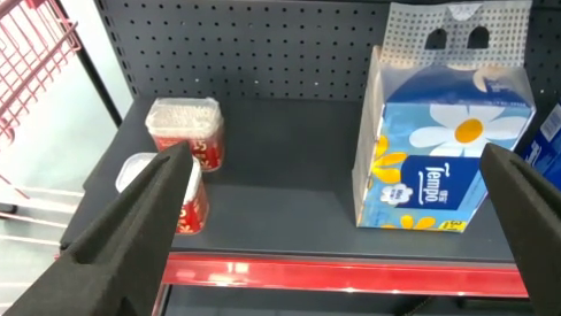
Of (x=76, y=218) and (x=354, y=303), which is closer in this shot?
(x=76, y=218)

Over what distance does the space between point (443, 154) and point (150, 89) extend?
50.2 cm

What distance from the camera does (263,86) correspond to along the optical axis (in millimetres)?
634

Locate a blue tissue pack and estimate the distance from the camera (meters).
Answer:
(444, 133), 0.344 meters

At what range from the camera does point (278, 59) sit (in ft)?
1.96

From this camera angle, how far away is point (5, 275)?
94.5 cm

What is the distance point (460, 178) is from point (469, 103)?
0.10 m

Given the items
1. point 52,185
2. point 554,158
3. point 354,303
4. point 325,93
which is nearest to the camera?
point 554,158

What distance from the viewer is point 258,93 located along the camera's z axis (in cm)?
64.3

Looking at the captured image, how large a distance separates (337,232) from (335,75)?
0.872ft

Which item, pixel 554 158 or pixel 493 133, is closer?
pixel 493 133

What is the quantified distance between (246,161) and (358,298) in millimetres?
475

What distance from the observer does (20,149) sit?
1259 mm

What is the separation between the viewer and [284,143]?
57.8cm

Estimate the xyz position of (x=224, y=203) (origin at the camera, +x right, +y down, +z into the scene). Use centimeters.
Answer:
(-7.3, 6.0, 50.2)

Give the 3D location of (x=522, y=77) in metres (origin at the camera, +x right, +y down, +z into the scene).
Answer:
(0.226, -0.075, 0.340)

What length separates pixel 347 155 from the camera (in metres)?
0.56

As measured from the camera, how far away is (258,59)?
601 mm
